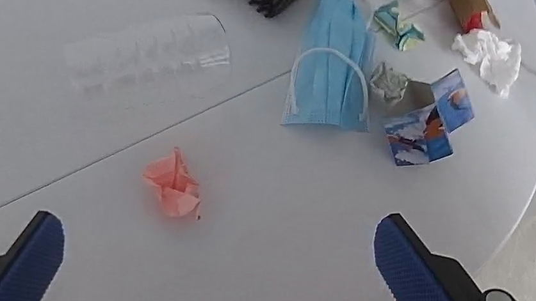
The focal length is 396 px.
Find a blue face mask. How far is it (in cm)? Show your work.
Pixel: (331, 63)
Opposite edges: (300, 54), (372, 62)
Apparent size = sqrt((372 - 300)**2 + (62 - 54)**2) = 72 px
True size ~ 6.2 cm
Depth = focal length * true size / apparent size = 396 * 6.2 / 72 = 34.1 cm
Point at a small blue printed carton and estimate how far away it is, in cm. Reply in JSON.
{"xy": [427, 124], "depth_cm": 27.4}
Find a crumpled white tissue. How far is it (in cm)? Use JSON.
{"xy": [490, 59], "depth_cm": 37.0}
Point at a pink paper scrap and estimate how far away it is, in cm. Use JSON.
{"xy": [174, 186], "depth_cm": 25.9}
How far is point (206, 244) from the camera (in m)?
0.261
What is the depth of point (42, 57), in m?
0.331
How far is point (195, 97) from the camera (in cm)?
32.3
